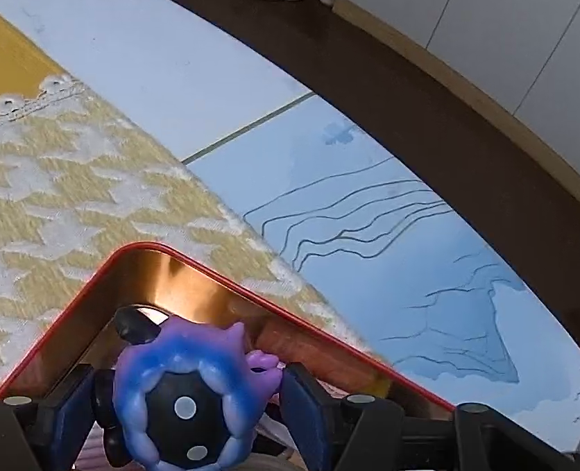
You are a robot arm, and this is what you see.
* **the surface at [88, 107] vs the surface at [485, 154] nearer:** the surface at [88, 107]
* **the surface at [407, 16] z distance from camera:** 5.9 ft
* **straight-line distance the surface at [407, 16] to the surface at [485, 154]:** 1.9 ft
